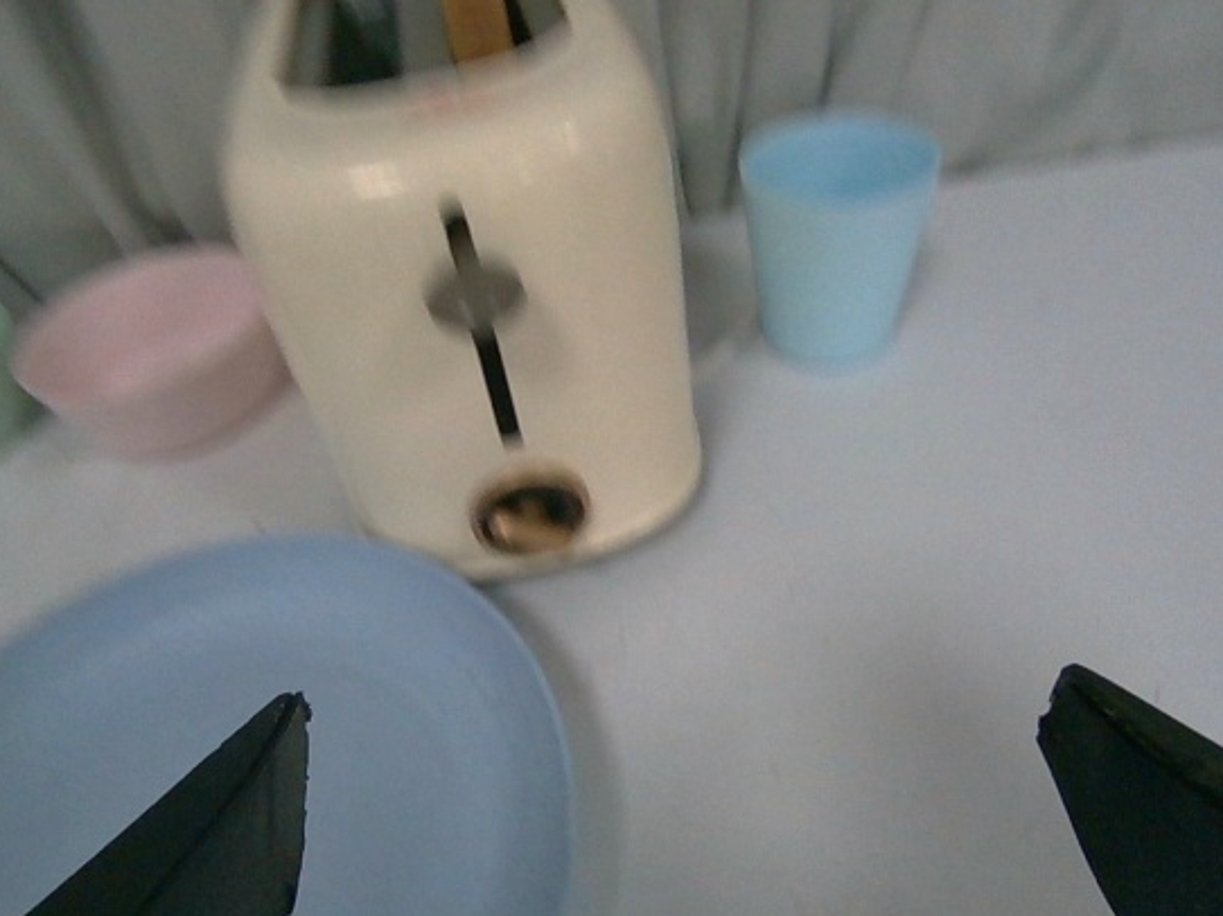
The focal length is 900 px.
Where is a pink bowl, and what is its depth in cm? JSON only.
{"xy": [154, 353], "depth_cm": 49.3}
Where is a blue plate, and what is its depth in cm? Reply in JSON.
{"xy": [441, 790], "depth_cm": 30.2}
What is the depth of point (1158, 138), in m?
0.465
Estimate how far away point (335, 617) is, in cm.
35.9
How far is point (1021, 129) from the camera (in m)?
0.453
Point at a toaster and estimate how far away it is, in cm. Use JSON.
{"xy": [456, 229], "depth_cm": 24.0}
